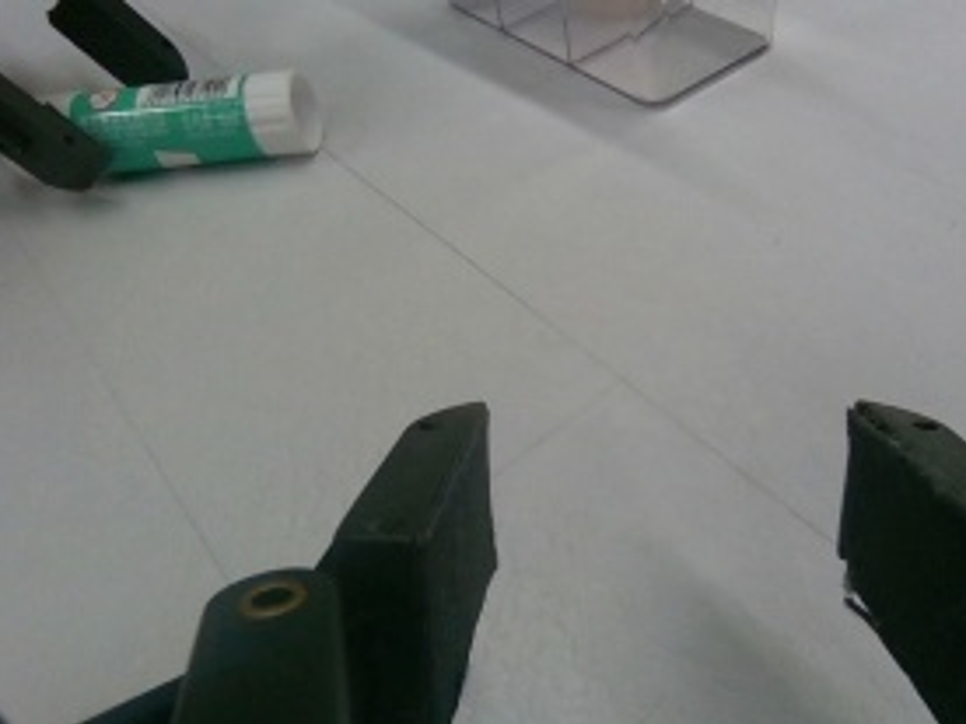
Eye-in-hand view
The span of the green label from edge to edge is 2.4 cm.
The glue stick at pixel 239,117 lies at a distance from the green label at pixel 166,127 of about 2.4 cm.
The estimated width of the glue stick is 2.4 cm.
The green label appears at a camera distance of 23.5 cm.
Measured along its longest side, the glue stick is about 6.8 cm.
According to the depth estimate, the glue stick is 23.3 cm from the camera.
